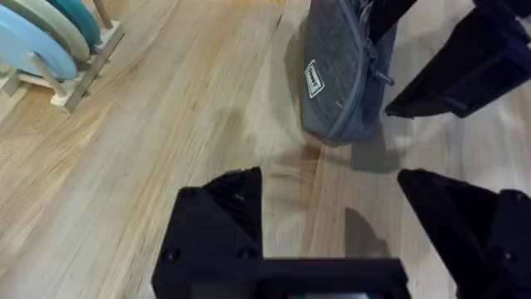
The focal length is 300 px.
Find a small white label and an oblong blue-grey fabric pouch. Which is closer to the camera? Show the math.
Small white label: pixel (314, 81), depth ≈ 31.4 cm
Oblong blue-grey fabric pouch: pixel (345, 79), depth ≈ 28.3 cm
Comparison: 28.3 < 31.4
Closer: oblong blue-grey fabric pouch
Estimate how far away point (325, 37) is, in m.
0.311
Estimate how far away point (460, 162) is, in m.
0.333
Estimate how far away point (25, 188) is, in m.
0.276
